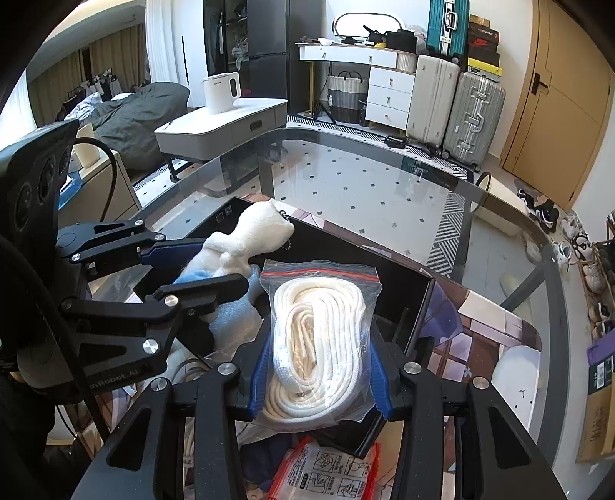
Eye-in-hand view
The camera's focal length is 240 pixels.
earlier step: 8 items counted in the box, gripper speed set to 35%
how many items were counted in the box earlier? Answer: 8 items
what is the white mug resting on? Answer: a small white and grey table
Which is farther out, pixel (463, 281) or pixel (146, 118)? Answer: pixel (146, 118)
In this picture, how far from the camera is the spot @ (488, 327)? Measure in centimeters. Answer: 20.0 cm
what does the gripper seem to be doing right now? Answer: it seems to be moving a clear bag of white cord into or out of a black box on a glass table.
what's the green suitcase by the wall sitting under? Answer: it's not under anything, it's on top of a silver suitcase
